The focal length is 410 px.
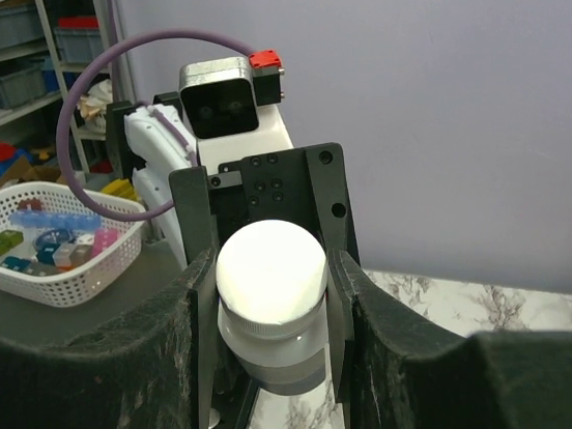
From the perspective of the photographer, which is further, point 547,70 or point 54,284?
point 54,284

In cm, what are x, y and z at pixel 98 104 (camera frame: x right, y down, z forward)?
(-101.7, -60.0, 221.4)

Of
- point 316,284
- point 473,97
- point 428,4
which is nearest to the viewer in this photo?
point 316,284

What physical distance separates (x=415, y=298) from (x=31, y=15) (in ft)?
7.699

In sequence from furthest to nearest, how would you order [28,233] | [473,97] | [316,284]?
[28,233] > [473,97] > [316,284]

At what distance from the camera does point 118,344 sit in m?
0.069

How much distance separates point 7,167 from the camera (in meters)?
2.093

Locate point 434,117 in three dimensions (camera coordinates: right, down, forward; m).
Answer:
(0.228, -0.149, 0.617)

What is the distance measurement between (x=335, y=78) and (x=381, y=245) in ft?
1.037

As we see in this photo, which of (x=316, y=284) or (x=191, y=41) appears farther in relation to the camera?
(x=191, y=41)

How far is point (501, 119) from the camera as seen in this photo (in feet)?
1.958

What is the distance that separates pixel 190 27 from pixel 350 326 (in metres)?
0.646

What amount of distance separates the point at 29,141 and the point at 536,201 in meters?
2.864

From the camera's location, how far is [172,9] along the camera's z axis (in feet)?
2.025

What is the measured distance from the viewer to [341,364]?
92 mm

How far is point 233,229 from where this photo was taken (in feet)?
0.830

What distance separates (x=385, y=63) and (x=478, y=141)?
0.188 meters

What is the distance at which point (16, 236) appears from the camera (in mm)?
761

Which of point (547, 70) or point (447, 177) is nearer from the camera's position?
point (547, 70)

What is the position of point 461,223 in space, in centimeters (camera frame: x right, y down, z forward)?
(30.4, 1.5, 69.9)

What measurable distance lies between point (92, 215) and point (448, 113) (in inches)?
27.19

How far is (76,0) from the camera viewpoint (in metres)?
2.072

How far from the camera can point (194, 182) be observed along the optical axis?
228 mm
